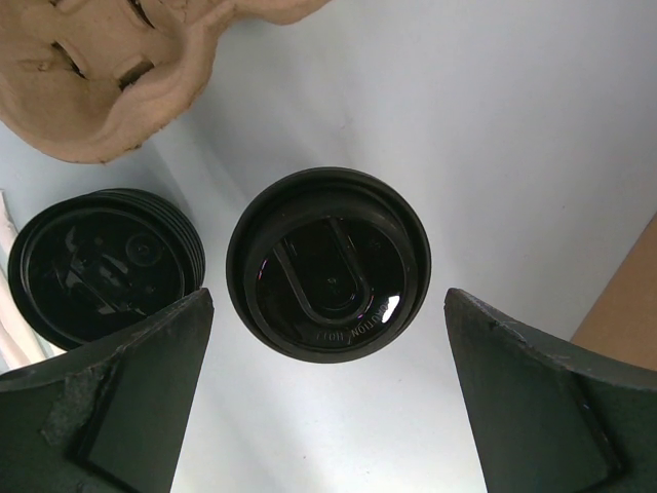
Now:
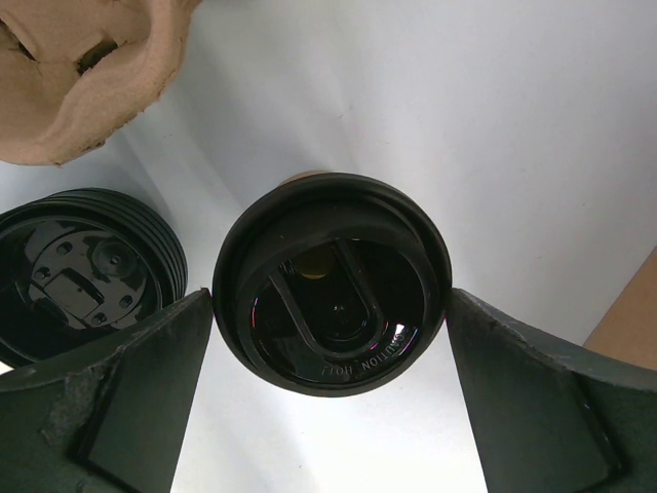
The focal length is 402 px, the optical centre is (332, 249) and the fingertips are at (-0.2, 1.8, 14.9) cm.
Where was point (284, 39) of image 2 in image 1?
[293, 61]
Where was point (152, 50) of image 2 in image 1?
[186, 68]
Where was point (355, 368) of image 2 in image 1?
[346, 334]
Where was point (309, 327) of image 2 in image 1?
[306, 295]
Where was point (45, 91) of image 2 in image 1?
[91, 104]
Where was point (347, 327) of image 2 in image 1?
[339, 297]
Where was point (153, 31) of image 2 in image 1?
[188, 52]
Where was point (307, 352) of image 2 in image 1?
[304, 318]
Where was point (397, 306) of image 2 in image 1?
[381, 279]
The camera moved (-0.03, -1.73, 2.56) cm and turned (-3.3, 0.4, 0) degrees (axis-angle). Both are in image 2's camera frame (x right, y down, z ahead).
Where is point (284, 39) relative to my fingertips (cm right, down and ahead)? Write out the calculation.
In image 1: (293, 61)
Lens distortion: small
Without the rotation = (293, 61) rotated by (3.3, -0.4, 0) degrees = (289, 32)
Shift in y = 32 - 39 = -7 px, too small to triangulate
Depth by eye: about 19.5 cm
Right of the camera = (x - centre x) * depth / focal length = (284 - 332) * 19.5 / 402 = -2.3 cm
Down from the camera = (y - centre y) * depth / focal length = (39 - 249) * 19.5 / 402 = -10.2 cm
From the fingertips = (right, down, depth) - fingertips = (-2.3, -10.2, 19.5) - (-0.2, 1.8, 14.9) = (-2.1, -12.0, 4.6) cm
Between the fingers? no
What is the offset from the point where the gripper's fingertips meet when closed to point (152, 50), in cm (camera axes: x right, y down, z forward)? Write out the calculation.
In image 1: (186, 68)
Lens distortion: small
Without the rotation = (186, 68) rotated by (3.3, -0.4, 0) degrees = (179, 39)
Shift in x = 179 - 152 = 27 px
Pixels from centre = 179 - 332 = -153 px
Depth = (focal length * move right - pixels from centre * move ahead) / shift = (402 * (-0.03) - (-153) * 2.56) / 27 = (-12.06 - (-391.68)) / 27 = 379.62 / 27 = 14.1 cm
Right of the camera = (x - centre x) * depth / focal length = (152 - 332) * 14.1 / 402 = -6.3 cm
Down from the camera = (y - centre y) * depth / focal length = (50 - 249) * 14.1 / 402 = -7.0 cm
From the fingertips = (right, down, depth) - fingertips = (-6.3, -7.0, 14.1) - (-0.2, 1.8, 14.9) = (-6.1, -8.8, -0.8) cm
Between the fingers? no
